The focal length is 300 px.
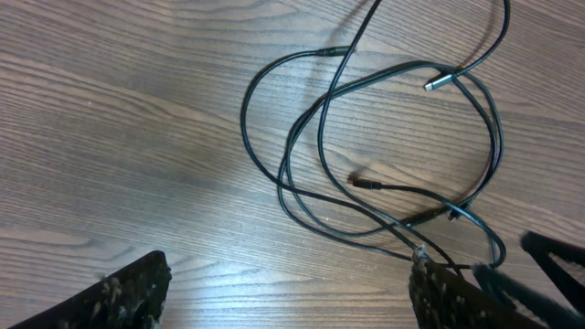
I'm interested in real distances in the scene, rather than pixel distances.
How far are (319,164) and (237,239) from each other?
12.7 cm

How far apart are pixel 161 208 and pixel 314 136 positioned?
18.2 centimetres

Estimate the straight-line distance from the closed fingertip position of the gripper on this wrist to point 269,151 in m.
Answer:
0.232

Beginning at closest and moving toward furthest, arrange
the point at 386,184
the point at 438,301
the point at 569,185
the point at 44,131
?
the point at 438,301
the point at 44,131
the point at 386,184
the point at 569,185

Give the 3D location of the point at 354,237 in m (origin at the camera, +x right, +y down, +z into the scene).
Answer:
(0.074, 0.089, 0.365)

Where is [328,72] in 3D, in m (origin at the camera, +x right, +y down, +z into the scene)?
(0.037, -0.097, 0.313)

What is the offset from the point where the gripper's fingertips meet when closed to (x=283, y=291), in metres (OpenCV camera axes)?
(-0.011, 0.122, 0.270)

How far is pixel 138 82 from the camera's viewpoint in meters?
0.283

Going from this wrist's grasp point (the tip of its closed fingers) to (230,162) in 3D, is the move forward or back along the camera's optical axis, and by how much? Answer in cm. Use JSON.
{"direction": "forward", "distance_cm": 22.1}

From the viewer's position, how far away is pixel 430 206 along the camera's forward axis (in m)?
0.374

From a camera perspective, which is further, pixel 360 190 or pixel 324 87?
pixel 360 190

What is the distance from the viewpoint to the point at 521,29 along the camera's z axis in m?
0.340

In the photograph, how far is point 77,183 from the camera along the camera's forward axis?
0.294m

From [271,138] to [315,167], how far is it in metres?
0.061

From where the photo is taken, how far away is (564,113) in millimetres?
378

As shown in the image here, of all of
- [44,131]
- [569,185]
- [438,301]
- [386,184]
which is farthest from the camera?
[569,185]

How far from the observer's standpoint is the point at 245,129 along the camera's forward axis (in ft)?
1.016

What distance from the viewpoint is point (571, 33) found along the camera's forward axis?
352 millimetres

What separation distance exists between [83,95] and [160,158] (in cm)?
8.9

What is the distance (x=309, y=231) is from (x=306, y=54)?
0.650 ft

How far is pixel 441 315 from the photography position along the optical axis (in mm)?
79

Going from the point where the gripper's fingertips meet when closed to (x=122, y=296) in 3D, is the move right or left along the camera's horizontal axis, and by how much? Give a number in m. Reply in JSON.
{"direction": "left", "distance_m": 0.040}

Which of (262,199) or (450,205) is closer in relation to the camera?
(262,199)

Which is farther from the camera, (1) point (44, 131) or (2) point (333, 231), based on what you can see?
(2) point (333, 231)

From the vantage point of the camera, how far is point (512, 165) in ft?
1.252

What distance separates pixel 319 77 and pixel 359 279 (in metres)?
0.255

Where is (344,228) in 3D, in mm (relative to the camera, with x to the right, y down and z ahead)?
(61, 76, 359)
